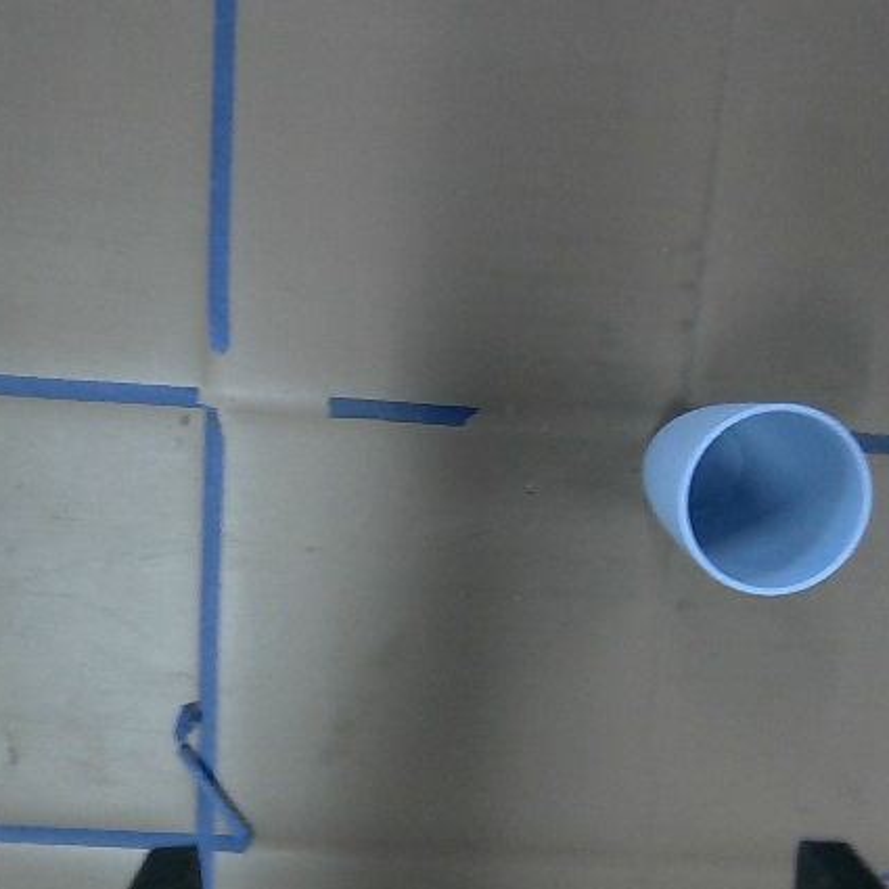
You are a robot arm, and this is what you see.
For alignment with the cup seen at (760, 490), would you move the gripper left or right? I'd say right.
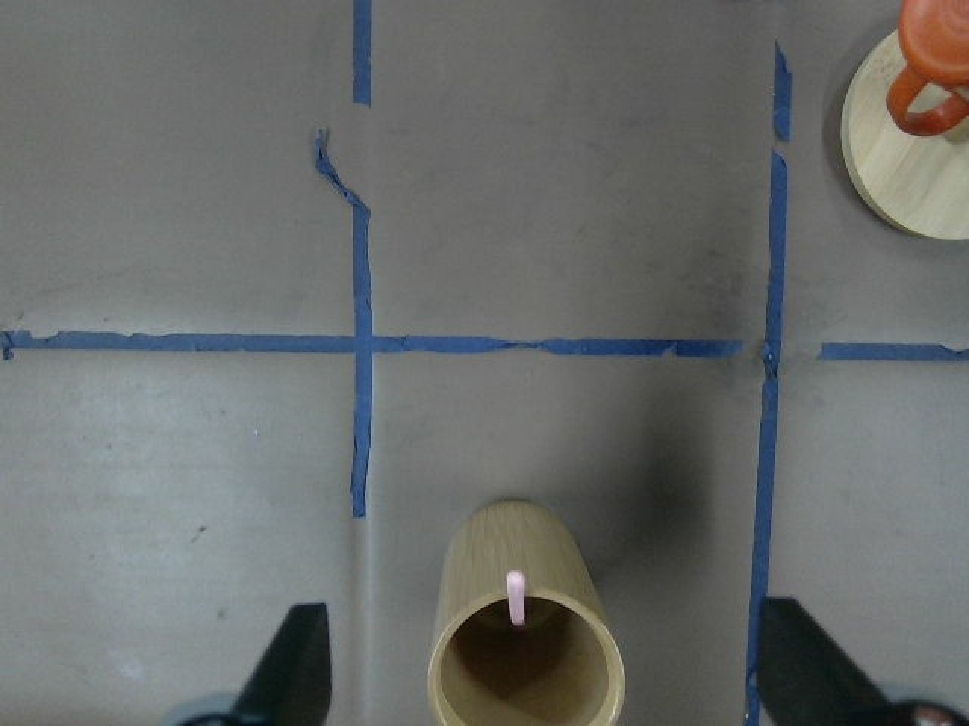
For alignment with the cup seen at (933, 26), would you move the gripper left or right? I'd say right.
